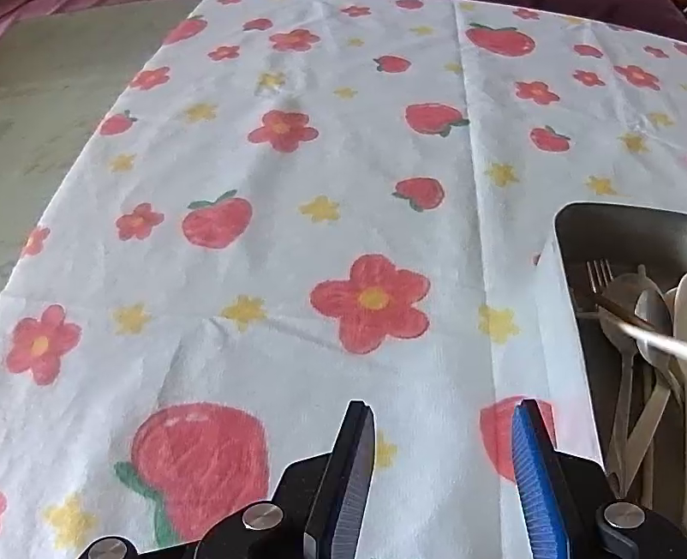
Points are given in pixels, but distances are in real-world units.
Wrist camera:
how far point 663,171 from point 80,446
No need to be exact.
48 cm
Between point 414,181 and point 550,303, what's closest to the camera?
point 550,303
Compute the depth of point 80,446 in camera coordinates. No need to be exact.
25 cm
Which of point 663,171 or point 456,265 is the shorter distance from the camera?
point 456,265
